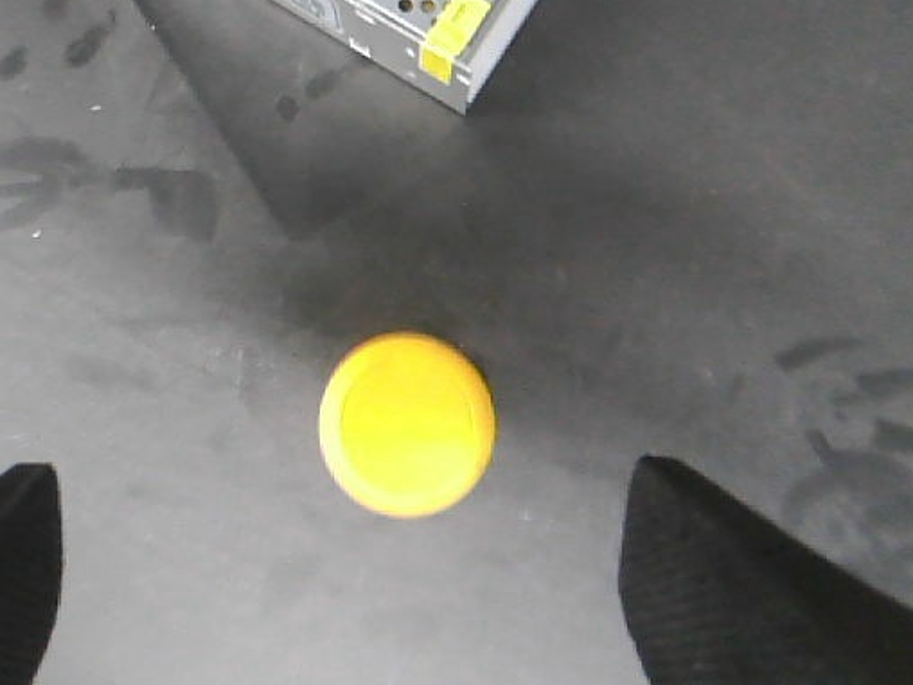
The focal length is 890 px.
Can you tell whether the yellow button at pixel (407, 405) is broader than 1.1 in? Yes.
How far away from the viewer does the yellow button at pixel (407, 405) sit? About 198 mm from the camera.
